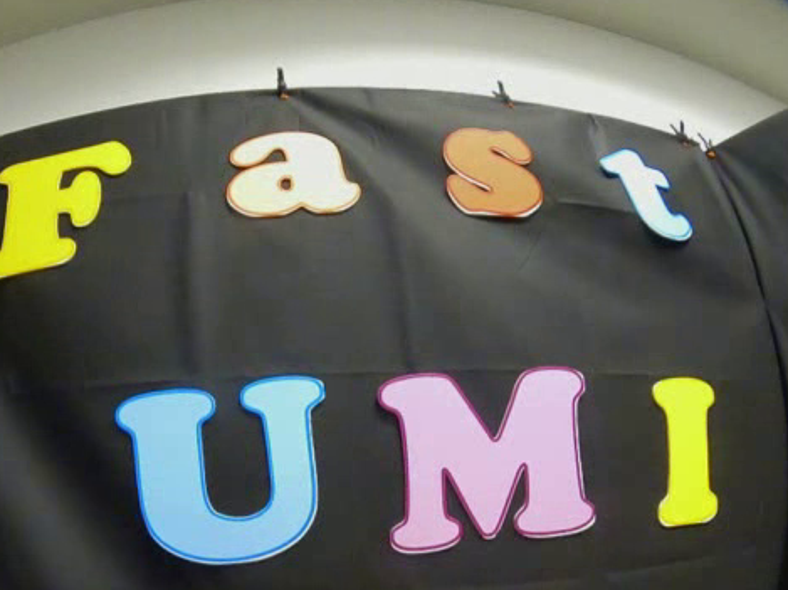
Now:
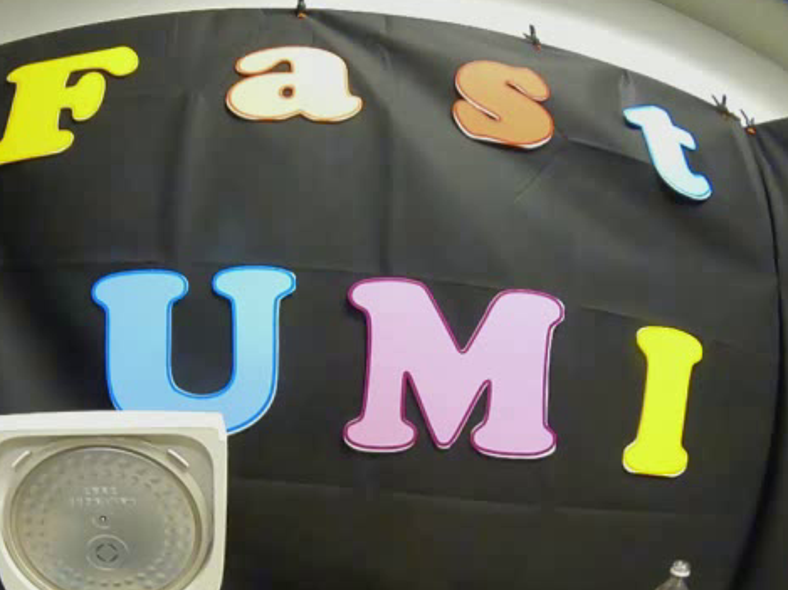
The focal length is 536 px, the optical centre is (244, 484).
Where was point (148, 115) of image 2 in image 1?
[150, 218]
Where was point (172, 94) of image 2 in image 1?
[171, 194]
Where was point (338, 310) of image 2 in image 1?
[370, 414]
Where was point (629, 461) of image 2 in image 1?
[664, 516]
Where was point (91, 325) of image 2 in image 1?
[118, 452]
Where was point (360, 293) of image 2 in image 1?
[389, 394]
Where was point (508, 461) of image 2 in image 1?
[552, 540]
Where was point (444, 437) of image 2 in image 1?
[488, 528]
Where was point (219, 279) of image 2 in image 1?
[246, 394]
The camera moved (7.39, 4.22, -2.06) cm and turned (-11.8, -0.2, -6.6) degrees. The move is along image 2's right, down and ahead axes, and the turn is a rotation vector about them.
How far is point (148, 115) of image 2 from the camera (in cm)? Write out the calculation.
Match in image 1: (150, 218)
Lens distortion: too large to triangulate
Estimated depth ≈ 72.3 cm
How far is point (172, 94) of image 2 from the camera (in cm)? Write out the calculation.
Match in image 1: (171, 194)
Lens distortion: too large to triangulate
Estimated depth ≈ 71.1 cm
